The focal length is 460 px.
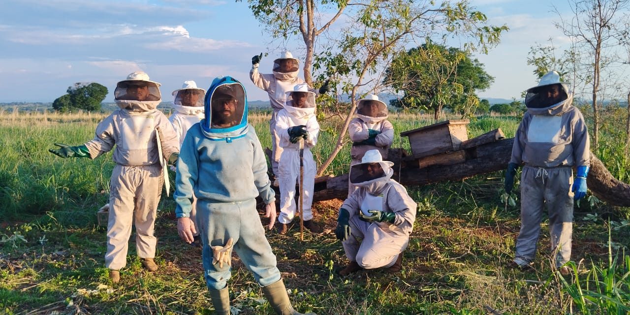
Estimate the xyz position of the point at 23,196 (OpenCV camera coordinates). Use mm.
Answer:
(-4448, 597, 7078)

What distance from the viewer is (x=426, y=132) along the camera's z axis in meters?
6.20

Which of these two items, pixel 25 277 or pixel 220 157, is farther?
pixel 25 277

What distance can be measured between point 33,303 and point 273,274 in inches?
90.0

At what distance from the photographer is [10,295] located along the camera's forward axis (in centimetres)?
423

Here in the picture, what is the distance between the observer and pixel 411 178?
6.68 meters

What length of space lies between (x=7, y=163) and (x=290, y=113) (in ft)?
19.2

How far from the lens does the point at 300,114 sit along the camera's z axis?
20.0 feet

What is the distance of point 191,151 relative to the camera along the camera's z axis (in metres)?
3.39

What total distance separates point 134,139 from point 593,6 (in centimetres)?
680

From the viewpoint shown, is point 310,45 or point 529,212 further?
point 310,45

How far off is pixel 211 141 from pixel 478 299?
2.34 metres

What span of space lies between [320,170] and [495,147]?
271 centimetres

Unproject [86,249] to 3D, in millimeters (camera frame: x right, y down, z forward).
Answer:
(-2795, 1128, 5672)

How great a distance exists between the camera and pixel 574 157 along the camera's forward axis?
4.78 m

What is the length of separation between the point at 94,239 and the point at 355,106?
408 cm

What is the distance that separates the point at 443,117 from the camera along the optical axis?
56.8 feet

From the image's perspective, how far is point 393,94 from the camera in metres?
7.07

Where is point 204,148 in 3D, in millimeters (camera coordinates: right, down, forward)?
(-804, -66, 3363)

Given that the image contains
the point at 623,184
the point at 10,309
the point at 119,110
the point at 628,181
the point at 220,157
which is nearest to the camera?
the point at 220,157

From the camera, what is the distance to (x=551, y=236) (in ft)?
16.2

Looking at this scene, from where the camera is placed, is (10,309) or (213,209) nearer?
(213,209)

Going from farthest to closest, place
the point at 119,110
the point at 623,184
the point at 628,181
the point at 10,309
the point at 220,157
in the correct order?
the point at 628,181 > the point at 623,184 > the point at 119,110 > the point at 10,309 > the point at 220,157
